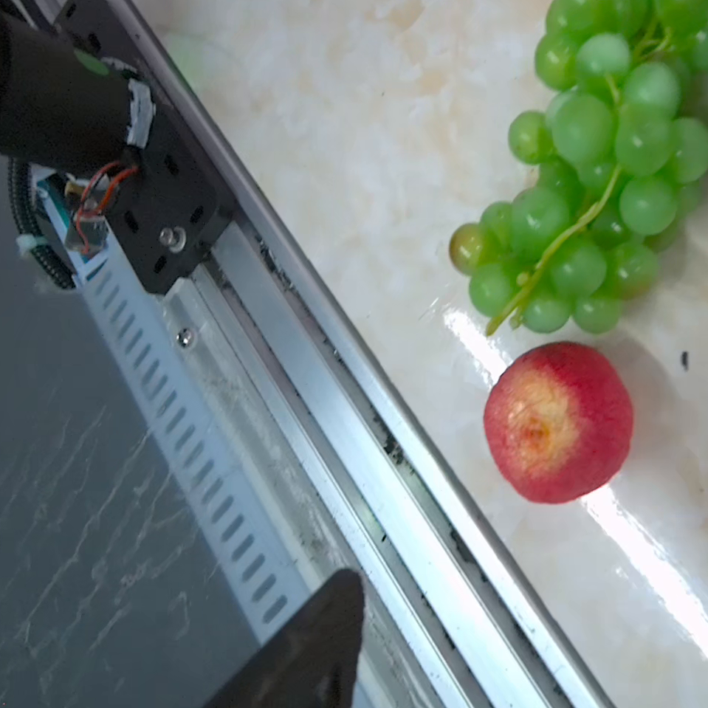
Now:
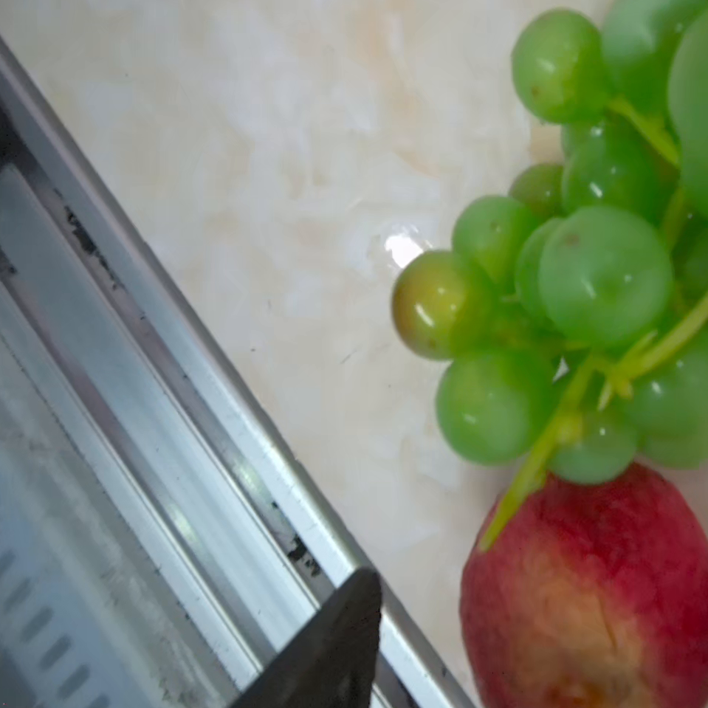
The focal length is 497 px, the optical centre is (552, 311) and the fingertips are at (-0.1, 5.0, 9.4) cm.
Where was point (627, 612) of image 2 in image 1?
[561, 384]
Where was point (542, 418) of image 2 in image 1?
[516, 287]
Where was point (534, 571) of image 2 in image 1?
[518, 374]
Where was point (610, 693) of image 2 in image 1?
[553, 426]
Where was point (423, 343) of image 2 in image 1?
[463, 267]
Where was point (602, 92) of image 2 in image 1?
[550, 146]
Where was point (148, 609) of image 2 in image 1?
[294, 488]
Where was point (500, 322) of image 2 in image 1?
[500, 255]
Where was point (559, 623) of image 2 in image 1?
[528, 391]
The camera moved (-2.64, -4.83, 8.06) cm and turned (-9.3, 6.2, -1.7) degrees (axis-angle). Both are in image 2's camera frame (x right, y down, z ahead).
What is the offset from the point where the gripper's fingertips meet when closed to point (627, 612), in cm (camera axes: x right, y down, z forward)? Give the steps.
In image 1: (561, 384)
Lens distortion: small
With the camera's turn undone = (561, 384) rotated by (9.3, -6.2, 1.7) degrees = (506, 302)
Disparity in y = 302 - 612 = -310 px
Pixels from centre = 302 - 311 = -9 px
Depth = (focal length * move down - pixels from centre * move ahead) / disparity = (497 * (-4.83) - (-9) * 8.06) / (-310) = (-2400.51 - (-72.54)) / (-310) = -2327.97 / (-310) = 7.5 cm
Right of the camera ≈ 1.1 cm
Down from the camera ≈ 4.3 cm
Offset = (right, down, depth) - fingertips = (1.1, 4.3, 7.5) - (-0.1, 5.0, 9.4) = (1.2, -0.7, -1.9) cm
Between the fingers? maybe
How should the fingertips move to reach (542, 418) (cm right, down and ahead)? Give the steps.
In image 1: (516, 287)
Lens distortion: small
With the camera's turn undone = (516, 287) rotated by (9.3, -6.2, 1.7) degrees = (462, 202)
Disparity in y = 202 - 418 = -216 px
Pixels from centre = 202 - 311 = -109 px
Depth = (focal length * move down - pixels from centre * move ahead) / disparity = (497 * (-4.83) - (-109) * 8.06) / (-216) = (-2400.51 - (-878.54)) / (-216) = -1521.97 / (-216) = 7.0 cm
Right of the camera = (x - centre x) * depth / focal length = (542 - 552) * 7.0 / 497 = -0.1 cm
Down from the camera = (y - centre y) * depth / focal length = (418 - 311) * 7.0 / 497 = 1.5 cm
Offset = (right, down, depth) - fingertips = (-0.1, 1.5, 7.0) - (-0.1, 5.0, 9.4) = (0.0, -3.5, -2.4) cm
Between the fingers? no
